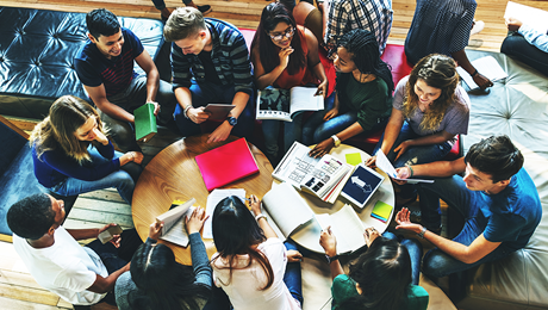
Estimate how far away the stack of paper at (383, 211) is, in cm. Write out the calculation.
Edge pixels: (373, 207), (390, 215)
True size ≈ 11.6 cm
Size in the image = √((390 − 373)² + (215 − 207)²) = 19 px
Focal length ≈ 320 px
Distance = focal length × true size / size in the image = 320 × 11.6 / 19 = 195.4 cm
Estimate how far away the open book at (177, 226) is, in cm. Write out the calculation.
Edge pixels: (185, 202), (185, 247)
True size ≈ 27.5 cm
Size in the image = 247 − 202 = 45 px
Distance = focal length × true size / size in the image = 320 × 27.5 / 45 = 195.6 cm
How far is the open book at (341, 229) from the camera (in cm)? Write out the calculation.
Edge pixels: (334, 212), (356, 250)
True size ≈ 25.9 cm
Size in the image = √((356 − 334)² + (250 − 212)²) = 44 px
Distance = focal length × true size / size in the image = 320 × 25.9 / 44 = 188.4 cm
